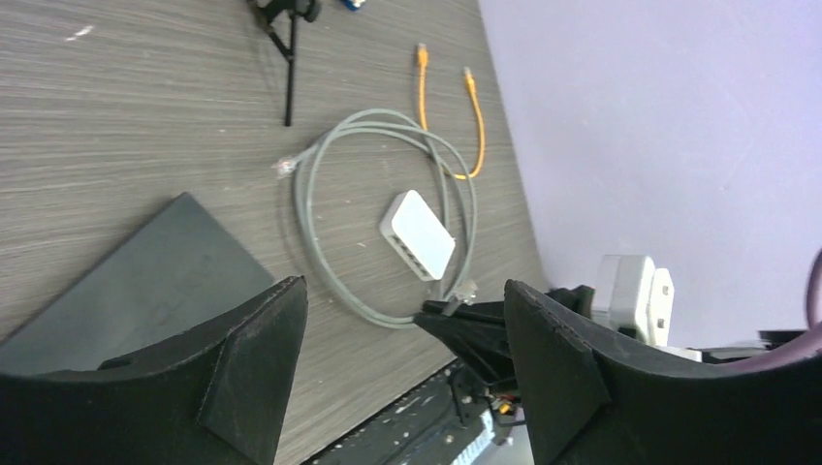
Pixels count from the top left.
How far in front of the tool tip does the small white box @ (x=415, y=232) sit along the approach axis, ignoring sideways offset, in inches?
9.6 in.
